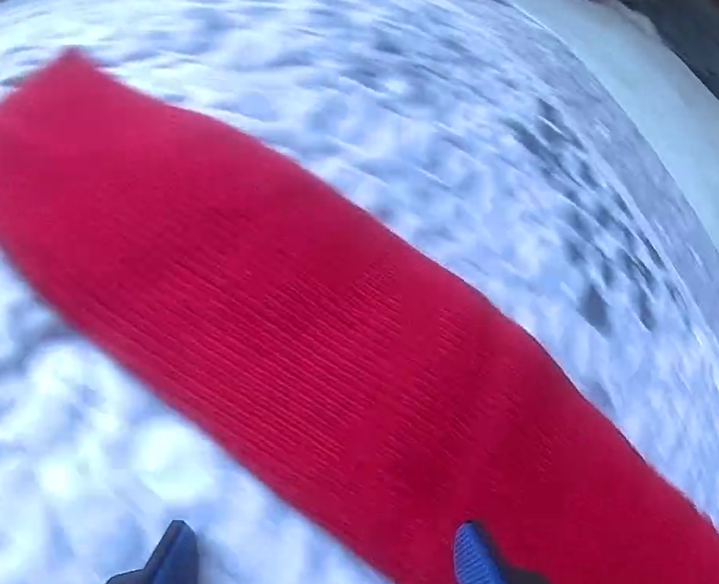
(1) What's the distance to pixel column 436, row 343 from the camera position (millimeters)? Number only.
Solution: 167
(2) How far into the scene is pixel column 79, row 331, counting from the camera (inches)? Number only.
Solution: 4.6
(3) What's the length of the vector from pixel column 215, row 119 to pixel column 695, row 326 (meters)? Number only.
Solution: 0.336
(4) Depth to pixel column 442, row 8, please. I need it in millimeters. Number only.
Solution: 323
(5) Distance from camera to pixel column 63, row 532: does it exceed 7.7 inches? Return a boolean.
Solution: false
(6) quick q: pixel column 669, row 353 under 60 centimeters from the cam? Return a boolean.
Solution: true
